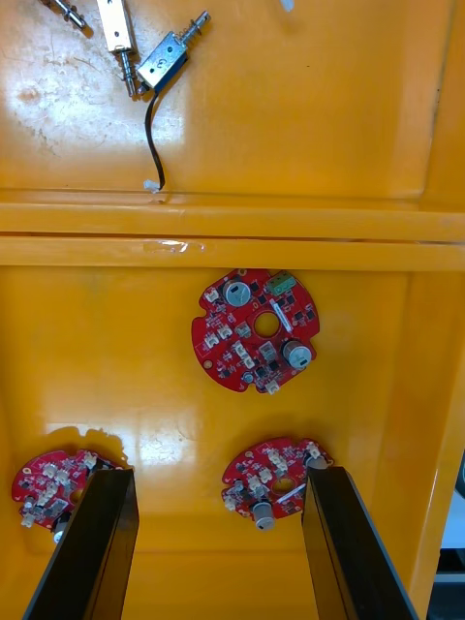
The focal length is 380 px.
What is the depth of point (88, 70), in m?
0.228
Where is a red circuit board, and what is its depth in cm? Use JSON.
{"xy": [44, 489], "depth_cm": 29.7}
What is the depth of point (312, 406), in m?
0.298
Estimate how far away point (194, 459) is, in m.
0.308
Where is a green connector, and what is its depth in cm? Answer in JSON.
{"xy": [280, 283], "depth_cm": 25.4}
